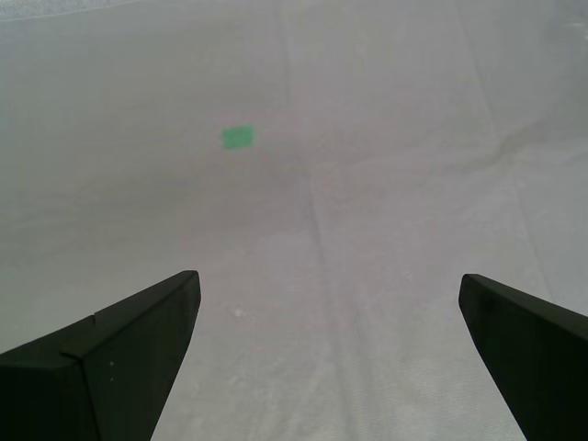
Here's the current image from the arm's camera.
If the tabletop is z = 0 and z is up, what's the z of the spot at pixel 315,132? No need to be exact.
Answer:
0 centimeters
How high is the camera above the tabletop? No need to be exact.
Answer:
29 centimeters
